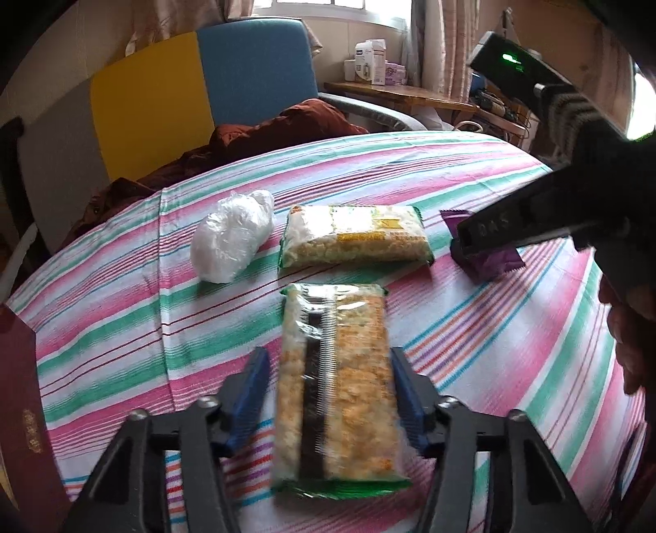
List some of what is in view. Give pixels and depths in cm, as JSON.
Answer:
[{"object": "striped cloth", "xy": [492, 336], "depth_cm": 12.6}]

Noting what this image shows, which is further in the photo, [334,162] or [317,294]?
[334,162]

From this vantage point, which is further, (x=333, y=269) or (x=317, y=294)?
(x=333, y=269)

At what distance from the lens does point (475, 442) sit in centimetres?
5.3

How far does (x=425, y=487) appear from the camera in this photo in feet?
0.254

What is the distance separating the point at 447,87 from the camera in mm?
928

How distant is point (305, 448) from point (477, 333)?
114 millimetres

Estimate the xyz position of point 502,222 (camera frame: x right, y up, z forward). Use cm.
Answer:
(9.4, 3.5, 10.7)

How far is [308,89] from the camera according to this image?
2.163ft

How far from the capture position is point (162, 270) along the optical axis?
161 millimetres

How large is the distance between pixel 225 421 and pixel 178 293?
0.110 metres

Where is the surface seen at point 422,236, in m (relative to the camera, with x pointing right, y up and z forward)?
(0.065, 0.034, 0.159)

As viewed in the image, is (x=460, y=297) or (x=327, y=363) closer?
(x=327, y=363)

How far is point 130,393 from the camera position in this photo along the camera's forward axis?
0.331 feet

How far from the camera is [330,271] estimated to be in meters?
0.160

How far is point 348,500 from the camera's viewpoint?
0.255 feet

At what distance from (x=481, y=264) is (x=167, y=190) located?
337mm

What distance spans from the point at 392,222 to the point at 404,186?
9.8 cm
